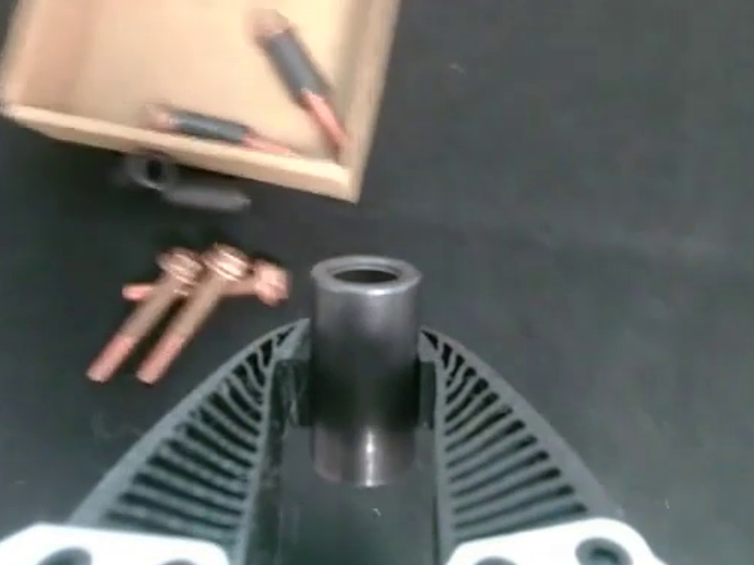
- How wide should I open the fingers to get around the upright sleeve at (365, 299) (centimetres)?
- 2.0 centimeters.
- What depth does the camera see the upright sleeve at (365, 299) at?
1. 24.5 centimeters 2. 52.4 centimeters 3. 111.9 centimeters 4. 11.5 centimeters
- 4. 11.5 centimeters
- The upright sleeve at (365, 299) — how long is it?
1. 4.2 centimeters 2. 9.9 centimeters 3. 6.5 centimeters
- 1. 4.2 centimeters
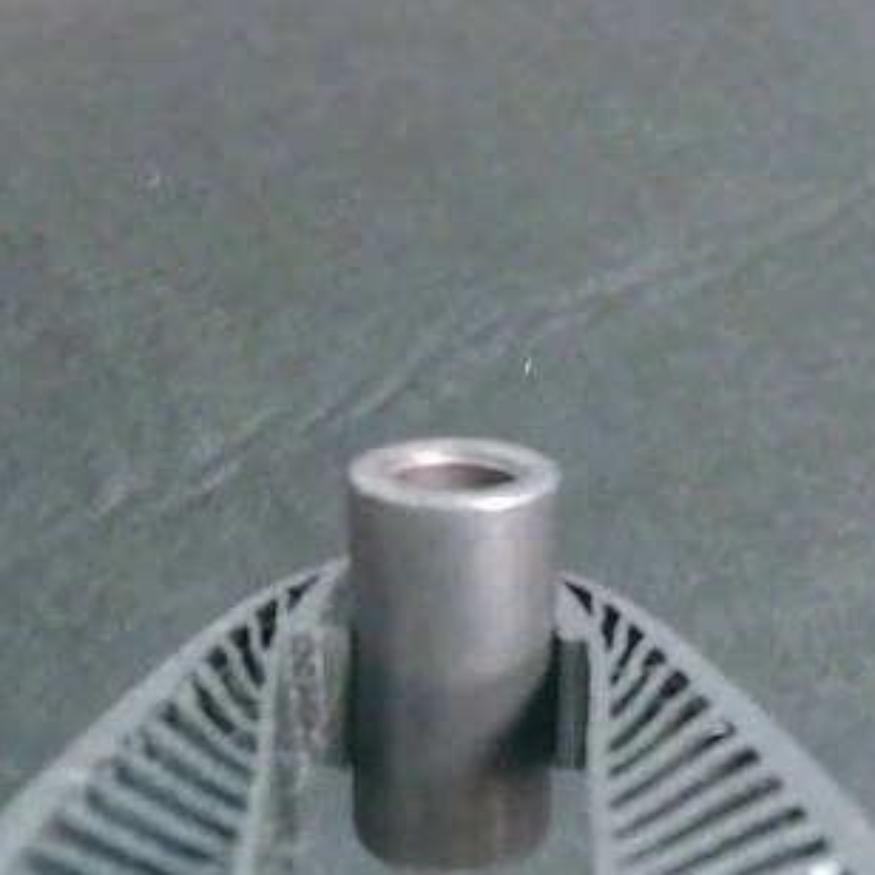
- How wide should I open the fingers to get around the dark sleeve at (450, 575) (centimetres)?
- 1.9 centimeters.
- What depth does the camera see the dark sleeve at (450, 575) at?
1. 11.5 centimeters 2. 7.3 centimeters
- 1. 11.5 centimeters
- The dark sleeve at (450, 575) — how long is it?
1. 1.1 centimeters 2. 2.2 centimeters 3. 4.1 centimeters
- 3. 4.1 centimeters
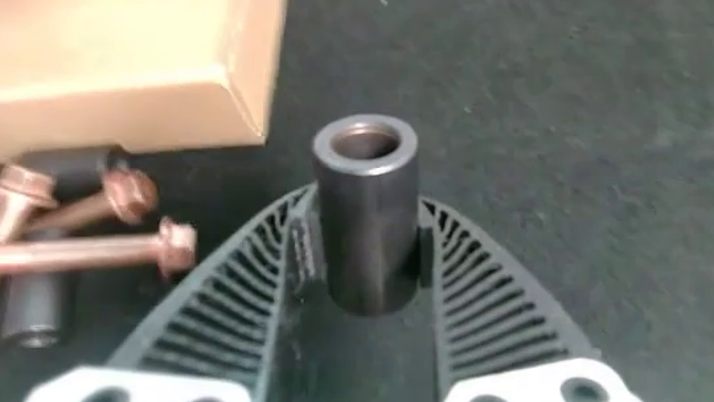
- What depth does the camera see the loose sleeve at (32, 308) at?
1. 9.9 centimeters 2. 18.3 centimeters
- 2. 18.3 centimeters
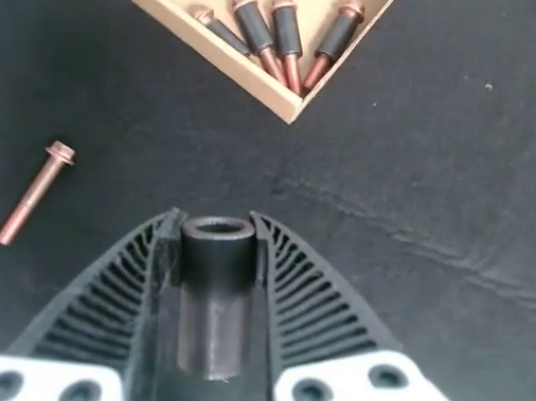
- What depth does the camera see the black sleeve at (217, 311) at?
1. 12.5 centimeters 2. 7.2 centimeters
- 1. 12.5 centimeters
